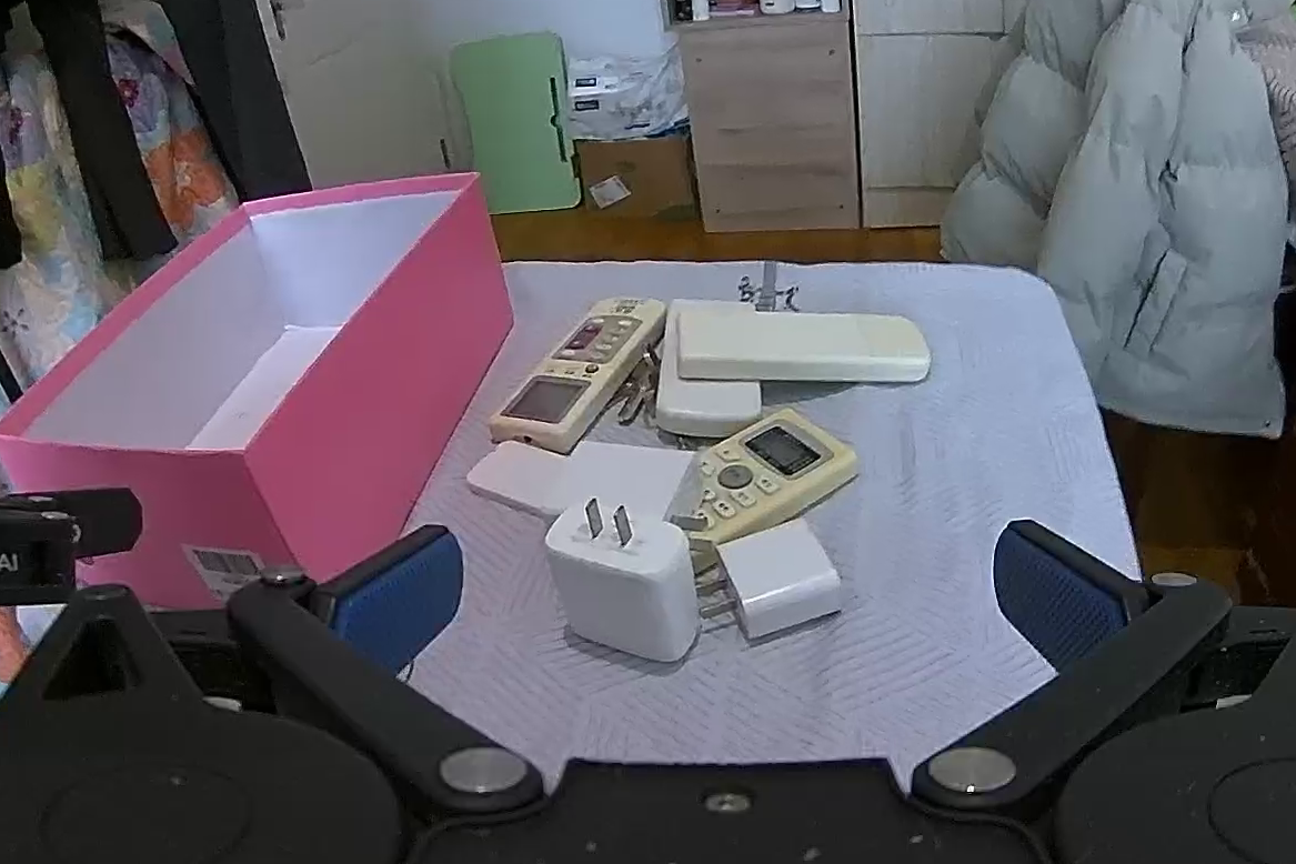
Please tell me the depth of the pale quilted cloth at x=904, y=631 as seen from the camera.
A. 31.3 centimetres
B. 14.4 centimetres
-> A
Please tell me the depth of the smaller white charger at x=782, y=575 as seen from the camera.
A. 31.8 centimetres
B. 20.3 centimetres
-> A
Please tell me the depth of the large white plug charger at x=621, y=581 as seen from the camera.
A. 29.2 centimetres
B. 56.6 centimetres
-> A
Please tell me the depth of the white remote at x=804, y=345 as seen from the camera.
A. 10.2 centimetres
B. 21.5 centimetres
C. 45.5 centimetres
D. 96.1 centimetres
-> C
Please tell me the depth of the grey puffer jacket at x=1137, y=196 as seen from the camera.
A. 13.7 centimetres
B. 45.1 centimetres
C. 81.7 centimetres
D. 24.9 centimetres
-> C
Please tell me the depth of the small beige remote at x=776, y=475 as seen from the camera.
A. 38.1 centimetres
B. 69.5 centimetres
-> A
